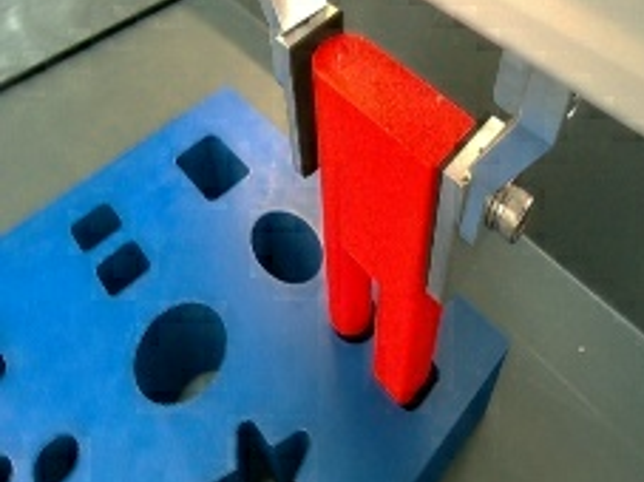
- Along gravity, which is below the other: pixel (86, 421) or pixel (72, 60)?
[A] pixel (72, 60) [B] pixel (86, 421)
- A
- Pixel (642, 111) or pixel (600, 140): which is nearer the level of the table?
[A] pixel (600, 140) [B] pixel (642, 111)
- A
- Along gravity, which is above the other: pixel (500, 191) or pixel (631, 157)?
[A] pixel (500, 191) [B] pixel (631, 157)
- A
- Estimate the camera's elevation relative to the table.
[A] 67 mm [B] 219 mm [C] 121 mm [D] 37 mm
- B
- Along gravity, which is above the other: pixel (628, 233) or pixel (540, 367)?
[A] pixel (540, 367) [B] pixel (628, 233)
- B
